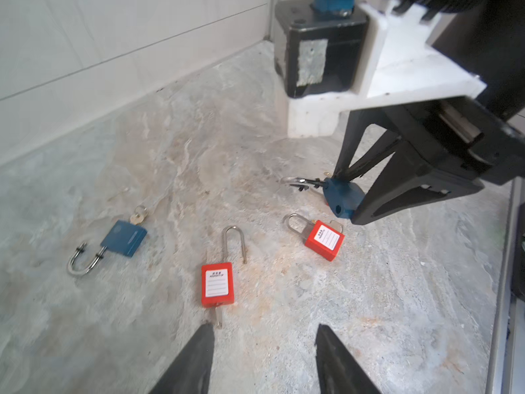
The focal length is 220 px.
<question>If we keep only the pixel columns to the left of the small blue padlock at column 125, row 236's center, is the red padlock at column 325, row 239's center kept? Format: JSON</question>
<answer>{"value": "no"}</answer>
<question>Pick the item nearer the photo's right edge: the small blue padlock at column 125, row 236 or the red padlock at column 325, row 239? Format: JSON</question>
<answer>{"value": "the red padlock"}</answer>
